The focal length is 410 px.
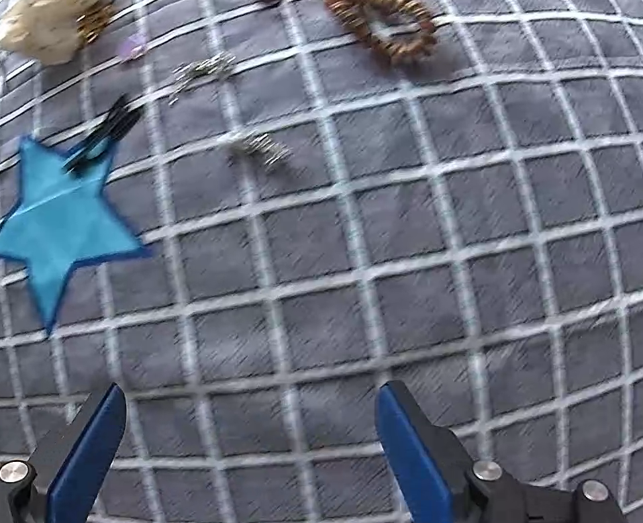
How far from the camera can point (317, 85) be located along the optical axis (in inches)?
7.53

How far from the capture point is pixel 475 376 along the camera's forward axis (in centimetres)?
17.2

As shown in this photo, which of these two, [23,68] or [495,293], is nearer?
[495,293]

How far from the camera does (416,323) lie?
177 mm

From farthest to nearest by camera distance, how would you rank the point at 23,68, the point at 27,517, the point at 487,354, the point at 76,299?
the point at 23,68
the point at 76,299
the point at 487,354
the point at 27,517

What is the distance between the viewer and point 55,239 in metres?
0.201

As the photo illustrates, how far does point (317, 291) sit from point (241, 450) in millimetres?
84

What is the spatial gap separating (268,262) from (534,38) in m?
0.190

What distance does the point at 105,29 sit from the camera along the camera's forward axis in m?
0.211

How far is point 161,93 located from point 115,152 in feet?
0.135

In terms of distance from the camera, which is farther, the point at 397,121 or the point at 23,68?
the point at 23,68

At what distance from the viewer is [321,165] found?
0.187 m

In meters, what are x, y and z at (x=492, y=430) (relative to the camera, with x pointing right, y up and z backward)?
(0.082, -0.075, -0.169)

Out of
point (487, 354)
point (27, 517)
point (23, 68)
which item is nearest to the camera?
point (27, 517)

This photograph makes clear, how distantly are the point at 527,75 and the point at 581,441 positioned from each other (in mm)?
183

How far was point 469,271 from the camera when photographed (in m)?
0.176

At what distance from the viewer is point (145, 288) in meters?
0.191

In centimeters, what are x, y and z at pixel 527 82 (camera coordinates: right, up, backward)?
(10.9, 9.1, -18.0)

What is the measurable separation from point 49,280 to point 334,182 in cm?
16.7

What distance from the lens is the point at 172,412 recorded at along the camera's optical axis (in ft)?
0.605

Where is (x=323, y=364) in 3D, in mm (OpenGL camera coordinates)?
(2, -45, -179)

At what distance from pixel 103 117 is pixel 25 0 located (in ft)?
0.320

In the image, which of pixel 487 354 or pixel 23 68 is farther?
pixel 23 68
